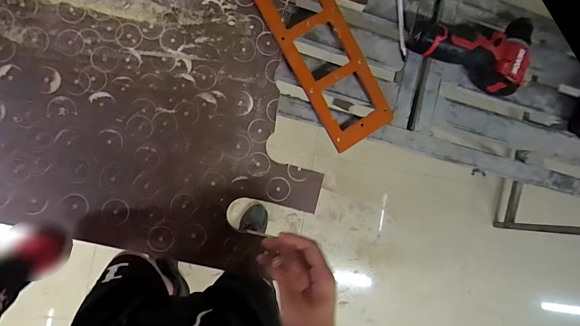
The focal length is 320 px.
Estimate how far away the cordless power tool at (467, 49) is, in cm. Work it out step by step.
Edges: (406, 47), (531, 43)
Actual size across the line of sight ≈ 20.3 cm
Size in pixels = √((531 − 406)² + (47 − 43)²) = 125 px
Depth = focal length × actual size / size in pixels = 320 × 20.3 / 125 = 52.0 cm
